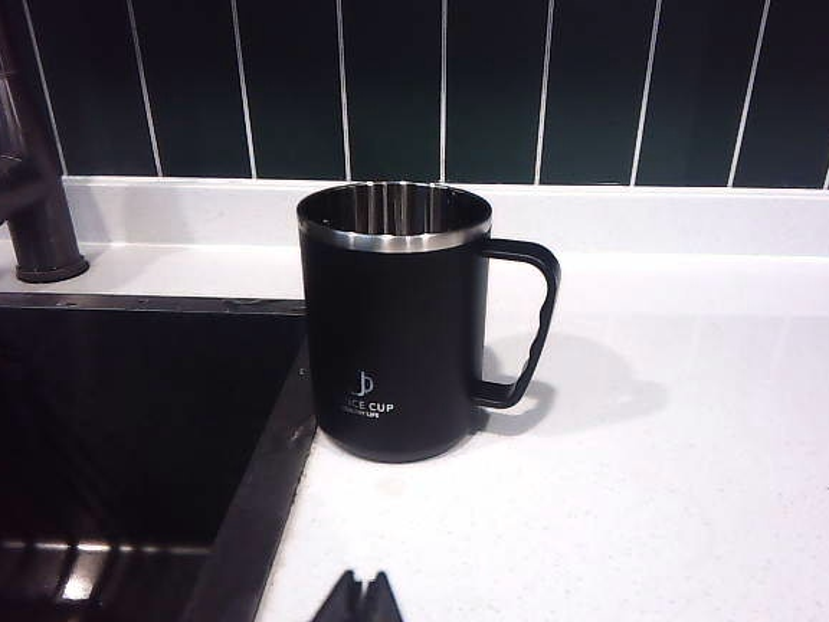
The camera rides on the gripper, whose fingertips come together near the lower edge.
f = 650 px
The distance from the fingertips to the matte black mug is 17.3 cm.
